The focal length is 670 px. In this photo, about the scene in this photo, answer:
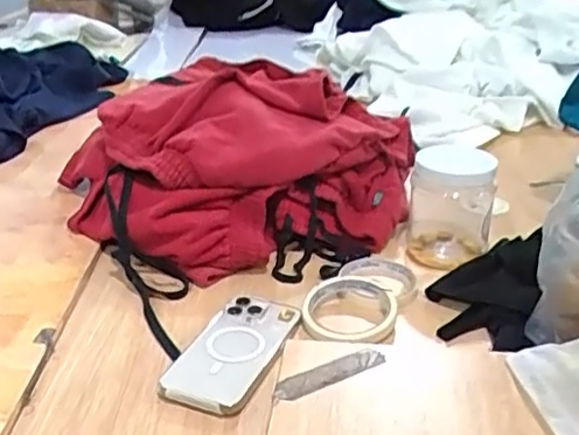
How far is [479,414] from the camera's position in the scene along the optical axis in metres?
0.503

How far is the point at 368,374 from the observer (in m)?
0.548

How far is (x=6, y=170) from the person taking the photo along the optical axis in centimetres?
99.0

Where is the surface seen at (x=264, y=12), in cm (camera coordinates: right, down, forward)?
(-6.5, -53.3, 175.2)

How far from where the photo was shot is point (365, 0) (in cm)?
154.2

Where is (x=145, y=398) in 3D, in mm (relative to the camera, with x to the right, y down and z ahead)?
(-125, 157, 588)

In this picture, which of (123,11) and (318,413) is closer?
(318,413)

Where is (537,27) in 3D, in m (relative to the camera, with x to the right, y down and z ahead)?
(0.497, -0.380, 1.337)

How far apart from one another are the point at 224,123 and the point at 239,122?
18mm

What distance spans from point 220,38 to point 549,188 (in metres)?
1.111

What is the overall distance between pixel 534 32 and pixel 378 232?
79.7 cm

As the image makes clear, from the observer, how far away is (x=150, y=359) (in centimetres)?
63.2

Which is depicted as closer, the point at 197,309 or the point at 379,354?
the point at 379,354

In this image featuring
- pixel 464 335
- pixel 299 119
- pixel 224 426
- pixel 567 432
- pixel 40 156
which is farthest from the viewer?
pixel 40 156

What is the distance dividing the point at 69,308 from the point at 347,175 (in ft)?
1.153

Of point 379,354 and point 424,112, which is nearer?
point 379,354

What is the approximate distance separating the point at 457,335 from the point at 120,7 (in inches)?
57.37

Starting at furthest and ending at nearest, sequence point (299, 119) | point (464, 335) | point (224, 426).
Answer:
1. point (299, 119)
2. point (464, 335)
3. point (224, 426)

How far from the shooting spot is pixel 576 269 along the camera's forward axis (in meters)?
0.558

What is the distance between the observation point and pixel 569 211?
0.574 metres

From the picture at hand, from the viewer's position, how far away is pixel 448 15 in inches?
51.81

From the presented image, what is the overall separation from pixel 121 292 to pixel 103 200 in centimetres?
12.6

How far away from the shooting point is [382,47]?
1358 millimetres
